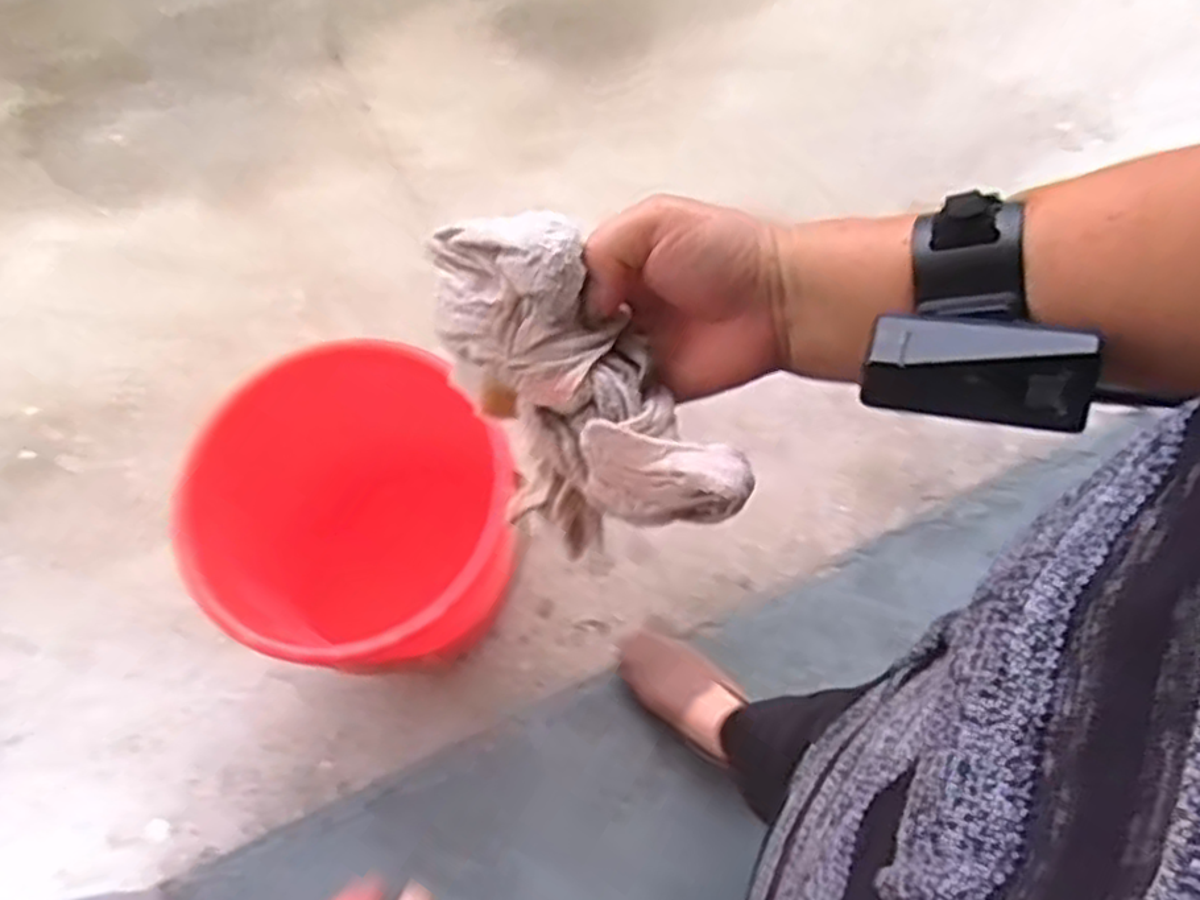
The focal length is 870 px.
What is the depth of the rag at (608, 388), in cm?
35.2
